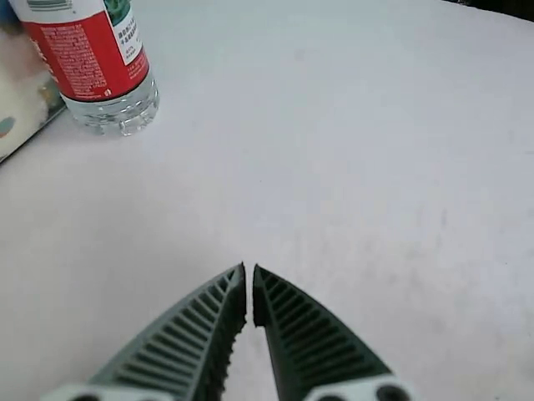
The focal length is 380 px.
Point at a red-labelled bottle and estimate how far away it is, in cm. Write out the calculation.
Position in the image: (99, 58)
Opposite edges: (54, 76), (136, 27)
Size in pixels = √((136 − 54)² + (76 − 27)²) = 96 px
True size ≈ 5.1 cm
Depth = focal length × true size / size in pixels = 380 × 5.1 / 96 = 20.2 cm
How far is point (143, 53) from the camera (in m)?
0.22
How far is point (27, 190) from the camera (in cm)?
21.2
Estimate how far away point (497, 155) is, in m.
0.23
